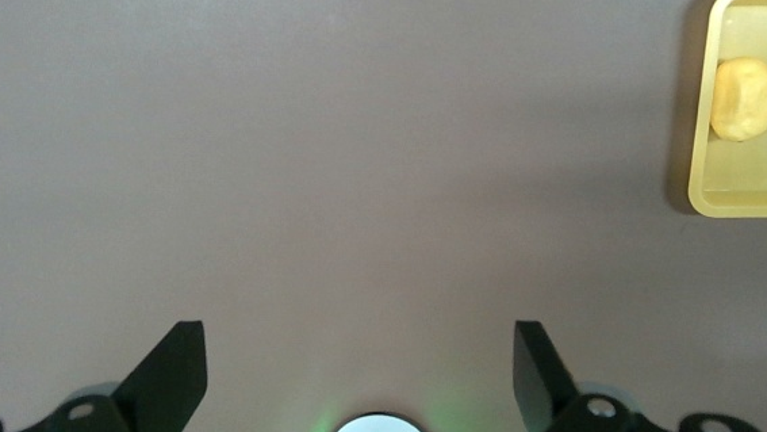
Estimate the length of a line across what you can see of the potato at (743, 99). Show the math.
Real size ≈ 8.9 cm
Opposite edges: (739, 141), (749, 58)
Size in pixels = √((749 - 739)² + (141 - 58)²) = 84 px
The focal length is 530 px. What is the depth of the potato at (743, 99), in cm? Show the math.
Depth = focal length × real size / size in pixels = 530 × 8.9 / 84 = 56.2 cm
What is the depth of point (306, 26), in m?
0.601
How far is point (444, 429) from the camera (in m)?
0.710
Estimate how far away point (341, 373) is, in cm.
69.8
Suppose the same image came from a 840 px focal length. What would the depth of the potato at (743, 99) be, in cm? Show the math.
Depth = focal length × real size / size in pixels = 840 × 8.9 / 84 = 89.0 cm
